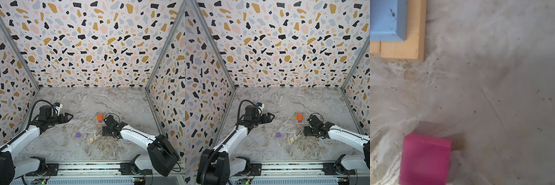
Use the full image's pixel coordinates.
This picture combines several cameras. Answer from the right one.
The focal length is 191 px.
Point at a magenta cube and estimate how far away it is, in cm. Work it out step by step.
Location: (425, 162)
Endpoints: (401, 158), (449, 166)
Apparent size = √((449 - 401)² + (166 - 158)²) = 49 px
Real size ≈ 3.0 cm
Depth = focal length · real size / apparent size = 191 · 3.0 / 49 = 11.7 cm
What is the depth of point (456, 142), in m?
0.129
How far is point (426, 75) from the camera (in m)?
0.129
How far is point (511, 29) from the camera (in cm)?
11.8
